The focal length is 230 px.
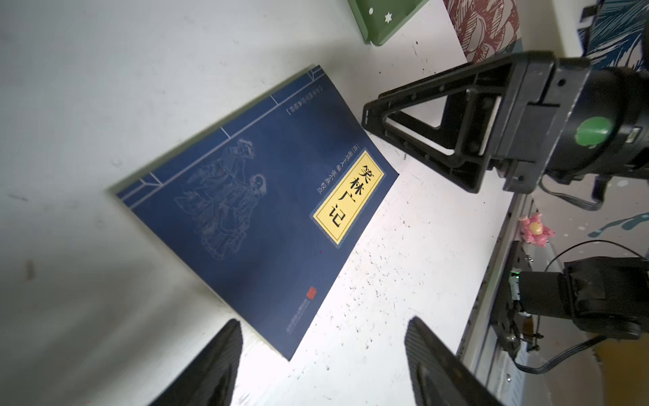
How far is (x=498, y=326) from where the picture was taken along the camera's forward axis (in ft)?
1.07

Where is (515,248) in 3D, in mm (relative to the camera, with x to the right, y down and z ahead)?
(359, 88, 424)

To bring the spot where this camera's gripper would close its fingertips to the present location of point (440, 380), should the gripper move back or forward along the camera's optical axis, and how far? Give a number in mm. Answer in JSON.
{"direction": "back", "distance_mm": 26}

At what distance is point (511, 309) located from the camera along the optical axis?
0.35 metres

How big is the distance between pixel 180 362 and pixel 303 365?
0.262ft

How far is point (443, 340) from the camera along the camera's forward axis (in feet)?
0.86

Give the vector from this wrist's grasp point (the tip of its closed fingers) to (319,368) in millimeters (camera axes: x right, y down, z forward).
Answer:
(-3, 69, 75)

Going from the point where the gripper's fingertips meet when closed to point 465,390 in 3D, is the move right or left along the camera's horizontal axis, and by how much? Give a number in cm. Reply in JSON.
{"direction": "right", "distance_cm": 3.8}

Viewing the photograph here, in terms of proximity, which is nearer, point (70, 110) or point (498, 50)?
point (70, 110)

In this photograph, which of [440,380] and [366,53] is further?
[366,53]

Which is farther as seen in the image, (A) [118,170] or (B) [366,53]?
(B) [366,53]

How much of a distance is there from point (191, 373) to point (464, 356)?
0.33m

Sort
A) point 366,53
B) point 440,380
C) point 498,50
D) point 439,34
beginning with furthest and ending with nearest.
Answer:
point 498,50 > point 439,34 > point 366,53 > point 440,380

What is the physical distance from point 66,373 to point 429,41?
535 mm

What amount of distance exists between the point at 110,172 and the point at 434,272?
1.013 ft

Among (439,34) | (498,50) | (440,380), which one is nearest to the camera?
(440,380)

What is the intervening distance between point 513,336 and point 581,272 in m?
0.12

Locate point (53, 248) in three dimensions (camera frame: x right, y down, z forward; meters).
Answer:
(-0.125, 0.022, 0.106)

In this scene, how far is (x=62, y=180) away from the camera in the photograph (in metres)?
0.11

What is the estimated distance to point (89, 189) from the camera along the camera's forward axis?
4.59 inches

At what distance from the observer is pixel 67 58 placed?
12.1cm

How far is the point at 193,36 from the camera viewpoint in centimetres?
16.1

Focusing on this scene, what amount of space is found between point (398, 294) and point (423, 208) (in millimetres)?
108

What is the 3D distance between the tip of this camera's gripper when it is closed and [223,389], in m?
0.04

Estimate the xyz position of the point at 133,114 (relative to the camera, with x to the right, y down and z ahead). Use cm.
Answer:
(-11.1, -4.6, 13.3)

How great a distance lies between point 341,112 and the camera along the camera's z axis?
21.8 cm

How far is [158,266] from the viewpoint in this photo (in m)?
0.13
